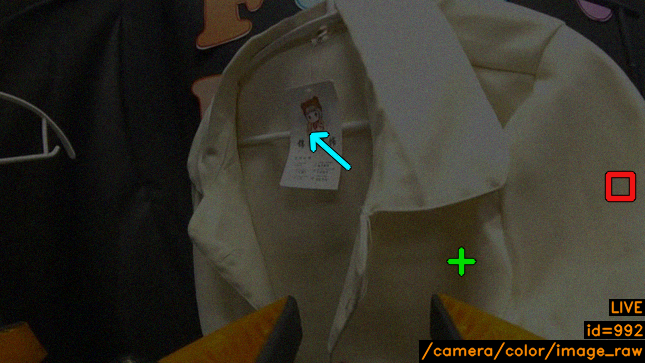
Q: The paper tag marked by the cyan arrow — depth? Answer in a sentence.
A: I'd say 26.4cm.
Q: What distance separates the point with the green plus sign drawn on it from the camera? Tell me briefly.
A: Roughly 19.7cm from the viewpoint.
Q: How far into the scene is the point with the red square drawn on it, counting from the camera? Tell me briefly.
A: Maybe 11.8cm.
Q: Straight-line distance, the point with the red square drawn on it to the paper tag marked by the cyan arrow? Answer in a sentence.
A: It's about 22.6cm.
